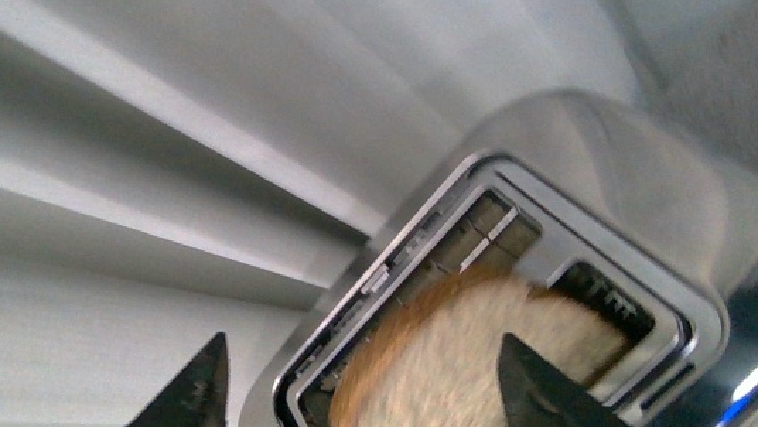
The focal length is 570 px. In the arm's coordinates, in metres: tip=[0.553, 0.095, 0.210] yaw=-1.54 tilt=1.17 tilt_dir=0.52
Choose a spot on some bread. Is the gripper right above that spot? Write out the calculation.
Bread: pixel (416, 420)
Going straight down, the gripper lands at: (622, 407)
Gap right in the image ≈ -0.066 m
Gap up in the image ≈ -0.002 m
Image right, in the arm's axes = (cos(yaw), sin(yaw)) = (cos(-1.54), sin(-1.54)) = (0.031, -1.000)
Image up, in the arm's axes = (-sin(yaw), cos(yaw)) = (1.000, 0.031)
Move = gap right × image right + gap up × image up = -0.066 × (0.031, -1.000) + (-0.002) × (1.000, 0.031) = (-0.004, 0.066) m
Goal = tip + move = (0.553, 0.095) + (-0.004, 0.066) = (0.549, 0.161) m
Distance to move = √((-0.004)² + 0.066²) = 0.066 m
Lined up (within 0.02 m)? 0.066 ≥ 0.02, so no
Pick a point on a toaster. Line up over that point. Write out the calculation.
Toaster: pixel (570, 192)
Going straight down, the gripper lands at: (622, 407)
Gap right in the image ≈ -0.005 m
Gap up in the image ≈ 0.080 m
Image right, in the arm's axes = (cos(yaw), sin(yaw)) = (cos(-1.54), sin(-1.54)) = (0.031, -1.000)
Image up, in the arm's axes = (-sin(yaw), cos(yaw)) = (1.000, 0.031)
Move = gap right × image right + gap up × image up = -0.005 × (0.031, -1.000) + 0.080 × (1.000, 0.031) = (0.080, 0.007) m
Goal = tip + move = (0.553, 0.095) + (0.080, 0.007) = (0.633, 0.102) m
Distance to move = √(0.080² + 0.007²) = 0.080 m
Lined up already (within 0.02 m)? 0.080 ≥ 0.02, so no
